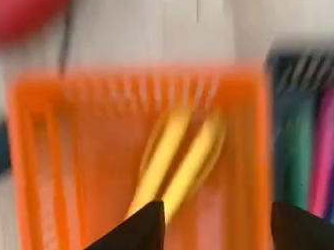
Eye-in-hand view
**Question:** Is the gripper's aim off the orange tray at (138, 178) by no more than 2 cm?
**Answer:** no

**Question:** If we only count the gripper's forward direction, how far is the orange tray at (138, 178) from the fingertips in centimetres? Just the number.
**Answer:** 8.4

